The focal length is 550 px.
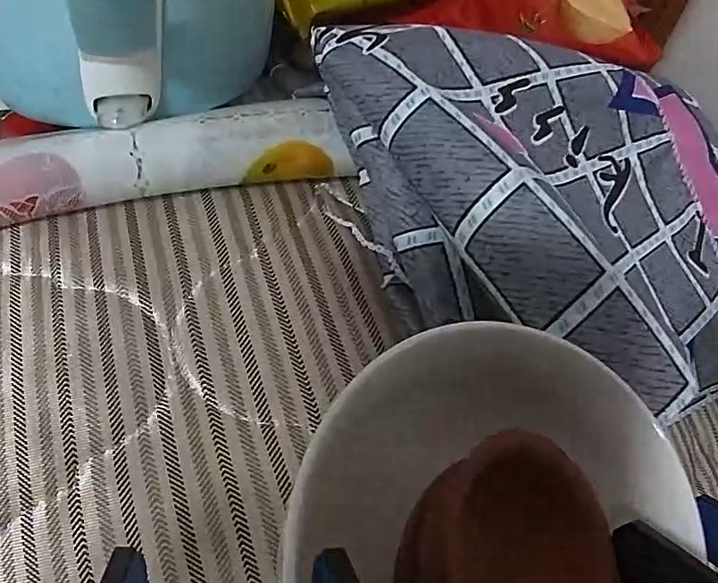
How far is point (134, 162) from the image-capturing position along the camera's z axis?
0.193 metres

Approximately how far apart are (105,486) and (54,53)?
0.174 m

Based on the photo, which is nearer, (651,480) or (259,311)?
(651,480)

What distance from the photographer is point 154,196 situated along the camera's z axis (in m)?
0.217

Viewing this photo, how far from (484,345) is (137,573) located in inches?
3.96

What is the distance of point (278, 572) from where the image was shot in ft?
0.469

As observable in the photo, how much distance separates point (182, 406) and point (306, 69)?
194 mm

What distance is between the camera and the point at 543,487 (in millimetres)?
124

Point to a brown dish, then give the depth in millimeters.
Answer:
(513, 564), 112 millimeters

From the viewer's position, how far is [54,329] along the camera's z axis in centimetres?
16.9

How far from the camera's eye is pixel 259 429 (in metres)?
0.169

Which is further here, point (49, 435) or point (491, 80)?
point (491, 80)

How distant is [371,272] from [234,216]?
0.195 ft

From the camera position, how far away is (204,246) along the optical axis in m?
0.207

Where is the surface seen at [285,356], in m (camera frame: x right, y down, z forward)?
(-0.025, 0.022, 0.187)

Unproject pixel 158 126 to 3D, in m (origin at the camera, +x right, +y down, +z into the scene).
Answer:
(-0.074, -0.068, 0.200)

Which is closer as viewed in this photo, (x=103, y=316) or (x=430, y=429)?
(x=430, y=429)

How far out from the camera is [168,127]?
202 mm

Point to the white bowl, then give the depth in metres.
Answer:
(486,411), 0.147 metres
